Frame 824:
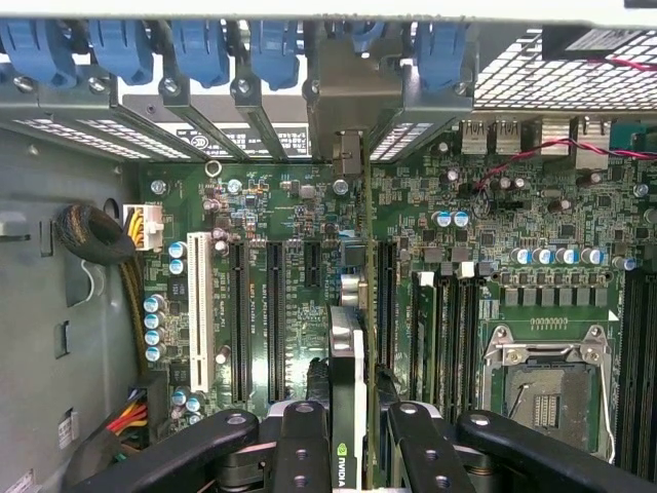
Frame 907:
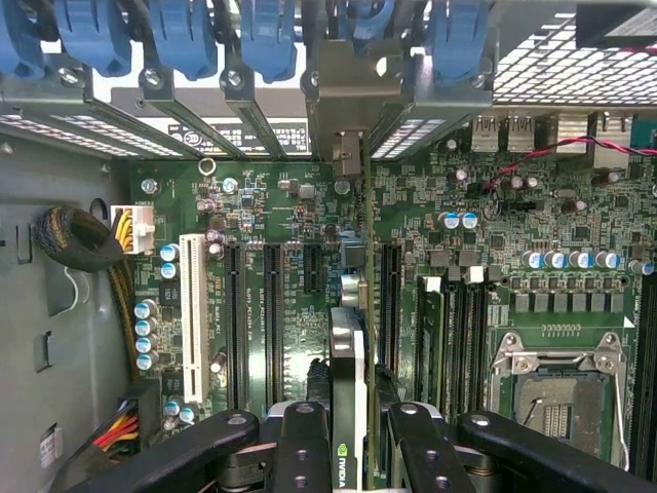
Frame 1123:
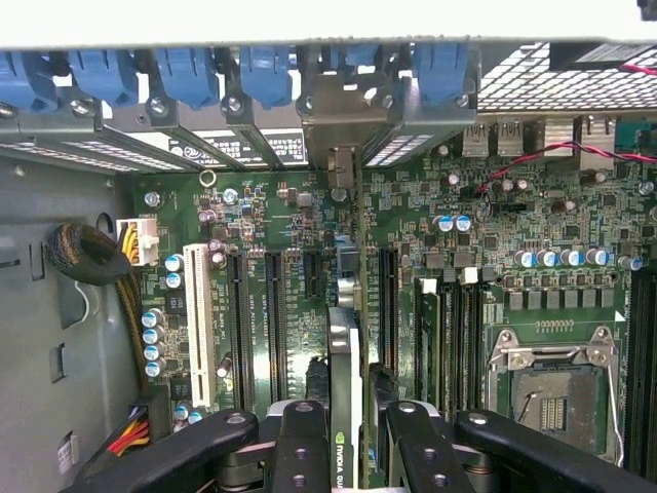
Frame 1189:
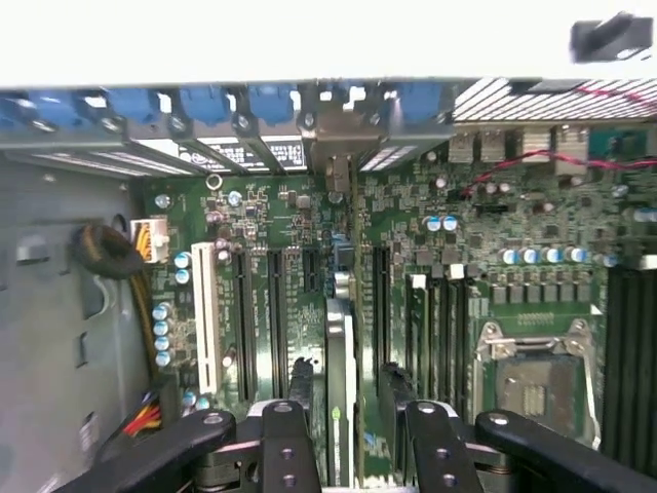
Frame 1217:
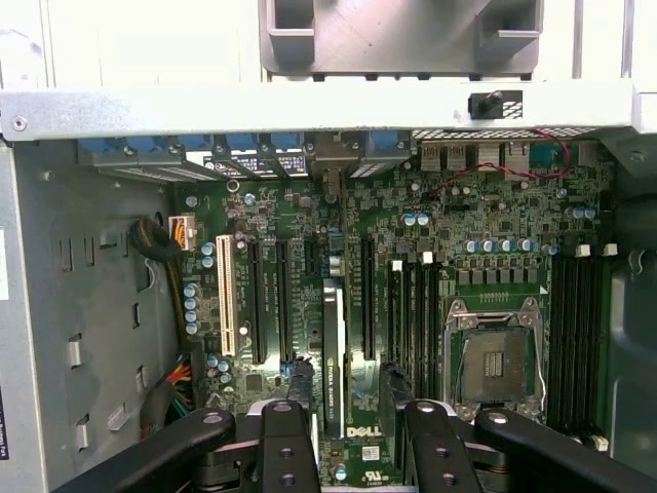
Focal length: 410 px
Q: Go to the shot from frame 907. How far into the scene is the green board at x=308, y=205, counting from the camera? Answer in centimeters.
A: approx. 21.2 centimetres
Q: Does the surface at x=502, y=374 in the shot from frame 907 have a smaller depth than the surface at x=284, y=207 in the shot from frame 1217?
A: yes
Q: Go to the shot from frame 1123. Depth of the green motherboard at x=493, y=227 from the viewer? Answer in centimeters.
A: approx. 22.2 centimetres
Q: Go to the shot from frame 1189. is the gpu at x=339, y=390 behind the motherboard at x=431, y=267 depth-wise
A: no
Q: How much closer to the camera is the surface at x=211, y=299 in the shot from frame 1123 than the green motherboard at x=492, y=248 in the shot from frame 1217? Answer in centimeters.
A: 7.5 centimetres
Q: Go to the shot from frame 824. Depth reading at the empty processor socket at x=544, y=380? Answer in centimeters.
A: approx. 23.2 centimetres
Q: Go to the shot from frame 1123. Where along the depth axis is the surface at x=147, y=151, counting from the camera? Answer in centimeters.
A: approx. 15.0 centimetres
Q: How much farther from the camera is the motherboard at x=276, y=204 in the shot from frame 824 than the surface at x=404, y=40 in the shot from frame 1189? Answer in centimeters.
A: 14.0 centimetres
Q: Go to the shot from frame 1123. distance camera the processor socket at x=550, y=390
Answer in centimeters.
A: approx. 23.0 centimetres
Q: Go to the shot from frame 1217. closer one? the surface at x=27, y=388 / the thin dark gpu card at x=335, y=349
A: the surface at x=27, y=388
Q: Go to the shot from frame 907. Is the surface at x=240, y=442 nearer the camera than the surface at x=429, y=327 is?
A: yes
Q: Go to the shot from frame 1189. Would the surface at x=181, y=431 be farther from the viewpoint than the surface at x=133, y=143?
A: no
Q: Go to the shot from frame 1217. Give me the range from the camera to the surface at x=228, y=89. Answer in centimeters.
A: approx. 13.9 centimetres
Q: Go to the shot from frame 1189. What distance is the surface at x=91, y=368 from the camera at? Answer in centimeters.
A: approx. 18.8 centimetres
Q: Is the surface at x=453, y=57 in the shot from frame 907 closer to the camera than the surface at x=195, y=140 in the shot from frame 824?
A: yes
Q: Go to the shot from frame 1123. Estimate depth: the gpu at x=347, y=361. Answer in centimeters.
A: approx. 15.0 centimetres
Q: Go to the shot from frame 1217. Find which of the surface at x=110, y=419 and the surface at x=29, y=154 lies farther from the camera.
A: the surface at x=110, y=419
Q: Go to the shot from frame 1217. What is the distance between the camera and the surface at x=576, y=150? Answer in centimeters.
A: approx. 29.0 centimetres
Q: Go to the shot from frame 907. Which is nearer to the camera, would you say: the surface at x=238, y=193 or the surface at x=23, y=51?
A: the surface at x=23, y=51
